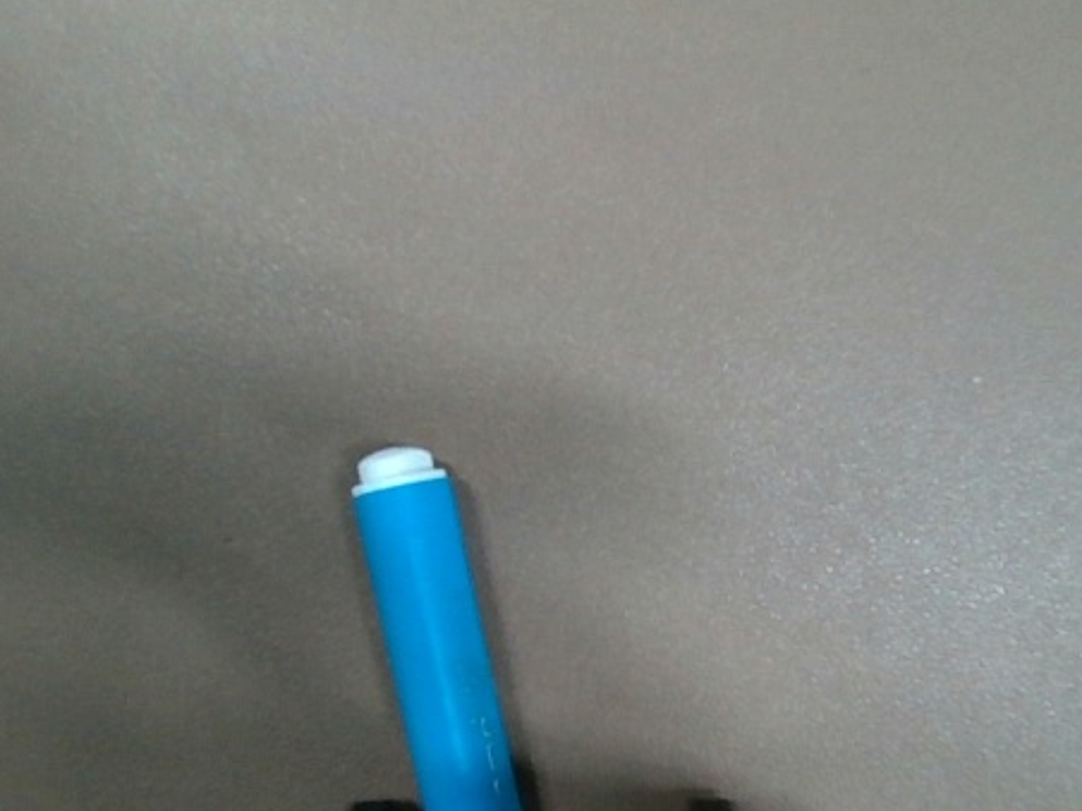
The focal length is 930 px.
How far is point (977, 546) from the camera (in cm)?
15.1
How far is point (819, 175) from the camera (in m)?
0.150
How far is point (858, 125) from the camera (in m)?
0.150
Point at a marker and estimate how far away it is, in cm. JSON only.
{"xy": [448, 699], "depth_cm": 13.9}
